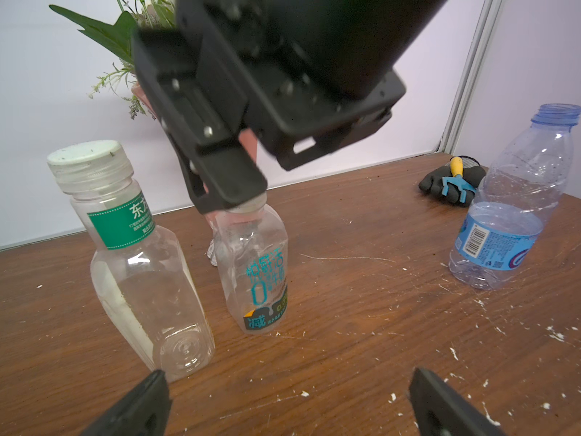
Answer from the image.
- Which way should the blue-labelled bottle at (501, 226) slide to get farther from the centre of the photo, left or right?
- Right
- To check whether a tray fits between them, you run a ruler from the blue-labelled bottle at (501, 226) toward the dark-labelled bottle at (257, 271). Which way in the picture does it point, left or right?
- Left
